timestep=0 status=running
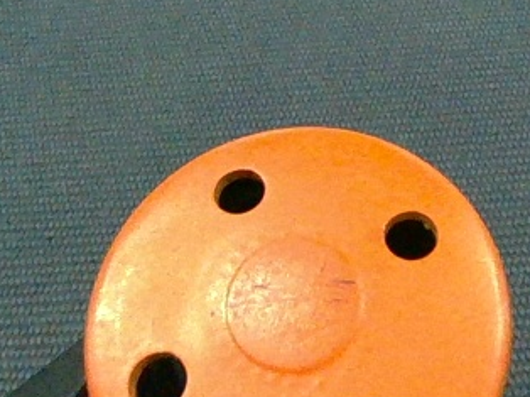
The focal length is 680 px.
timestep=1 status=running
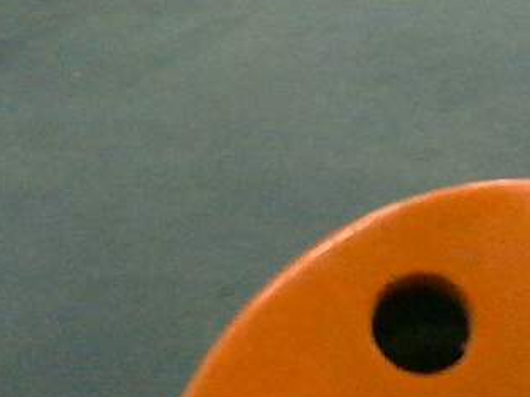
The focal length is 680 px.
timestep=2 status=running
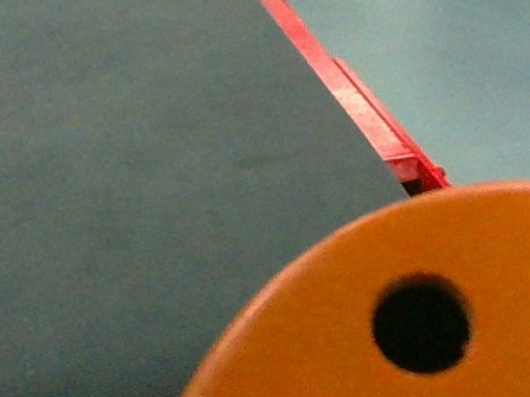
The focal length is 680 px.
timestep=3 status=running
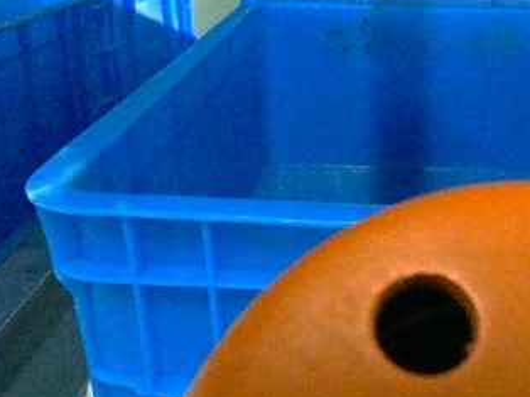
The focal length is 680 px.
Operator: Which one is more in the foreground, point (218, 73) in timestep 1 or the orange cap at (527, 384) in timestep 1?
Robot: the orange cap at (527, 384) in timestep 1
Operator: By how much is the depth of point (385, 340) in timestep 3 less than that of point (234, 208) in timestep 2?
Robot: 441 millimetres
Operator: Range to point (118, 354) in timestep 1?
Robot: 401 millimetres
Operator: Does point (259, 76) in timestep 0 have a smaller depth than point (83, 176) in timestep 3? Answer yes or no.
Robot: yes
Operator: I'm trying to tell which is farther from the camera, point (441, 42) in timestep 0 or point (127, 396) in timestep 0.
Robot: point (441, 42) in timestep 0
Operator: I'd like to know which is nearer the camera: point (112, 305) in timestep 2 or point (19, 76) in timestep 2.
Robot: point (112, 305) in timestep 2
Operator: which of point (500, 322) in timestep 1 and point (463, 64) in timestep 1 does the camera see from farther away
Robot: point (463, 64) in timestep 1
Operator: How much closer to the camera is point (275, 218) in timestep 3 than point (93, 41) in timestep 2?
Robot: 608 millimetres
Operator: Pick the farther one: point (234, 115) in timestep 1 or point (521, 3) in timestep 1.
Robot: point (521, 3) in timestep 1
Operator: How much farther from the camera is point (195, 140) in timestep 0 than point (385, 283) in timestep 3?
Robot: 109 millimetres
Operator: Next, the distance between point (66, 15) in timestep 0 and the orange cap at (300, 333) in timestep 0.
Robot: 175 millimetres
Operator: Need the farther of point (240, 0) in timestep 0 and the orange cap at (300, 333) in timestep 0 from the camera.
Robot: point (240, 0) in timestep 0
